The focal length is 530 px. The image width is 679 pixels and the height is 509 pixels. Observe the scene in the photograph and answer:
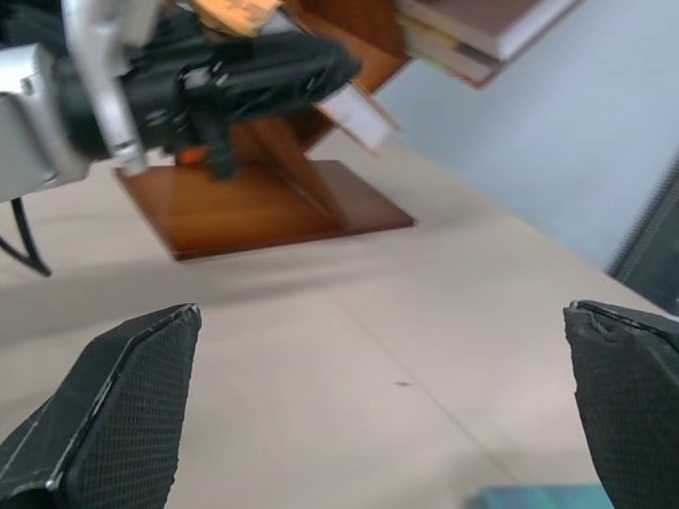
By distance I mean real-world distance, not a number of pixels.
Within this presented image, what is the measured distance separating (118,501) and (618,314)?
80 millimetres

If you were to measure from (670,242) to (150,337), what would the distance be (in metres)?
0.934

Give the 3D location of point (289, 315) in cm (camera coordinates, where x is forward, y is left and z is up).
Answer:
(41.7, 4.0, -4.9)

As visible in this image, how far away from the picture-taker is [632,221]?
83.4 centimetres

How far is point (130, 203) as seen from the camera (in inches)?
19.06

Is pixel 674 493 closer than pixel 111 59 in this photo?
Yes

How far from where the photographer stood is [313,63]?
0.265 m

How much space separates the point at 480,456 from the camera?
0.348m

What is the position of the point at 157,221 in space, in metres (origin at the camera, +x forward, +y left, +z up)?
(0.462, 0.161, 0.029)

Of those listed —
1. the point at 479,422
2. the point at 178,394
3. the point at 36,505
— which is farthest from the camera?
the point at 479,422

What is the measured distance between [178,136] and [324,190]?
294 mm

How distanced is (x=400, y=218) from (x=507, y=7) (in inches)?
10.45

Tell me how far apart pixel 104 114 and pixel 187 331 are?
6.99 inches

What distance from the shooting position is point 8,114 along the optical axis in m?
0.222

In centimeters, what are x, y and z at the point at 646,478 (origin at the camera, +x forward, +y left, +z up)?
(7.4, -4.3, -3.2)

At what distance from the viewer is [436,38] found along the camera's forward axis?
1.487 ft

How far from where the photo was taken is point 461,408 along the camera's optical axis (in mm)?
384

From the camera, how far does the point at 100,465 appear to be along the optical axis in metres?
0.062

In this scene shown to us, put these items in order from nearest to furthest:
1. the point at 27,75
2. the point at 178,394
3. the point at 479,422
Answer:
the point at 178,394 < the point at 27,75 < the point at 479,422

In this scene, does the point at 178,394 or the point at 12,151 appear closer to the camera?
the point at 178,394

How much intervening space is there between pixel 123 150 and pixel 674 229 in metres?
0.850

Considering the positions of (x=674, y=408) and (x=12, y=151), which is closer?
(x=674, y=408)

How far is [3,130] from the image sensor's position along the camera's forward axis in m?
0.224
